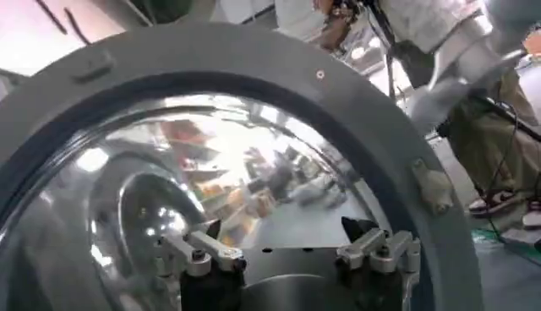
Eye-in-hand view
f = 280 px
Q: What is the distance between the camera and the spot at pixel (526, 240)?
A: 94.2 cm from the camera.
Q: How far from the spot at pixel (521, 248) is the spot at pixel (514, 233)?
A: My estimate is 10.2 cm.
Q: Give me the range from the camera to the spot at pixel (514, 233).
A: 101.0 cm.
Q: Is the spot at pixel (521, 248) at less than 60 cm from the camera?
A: No.
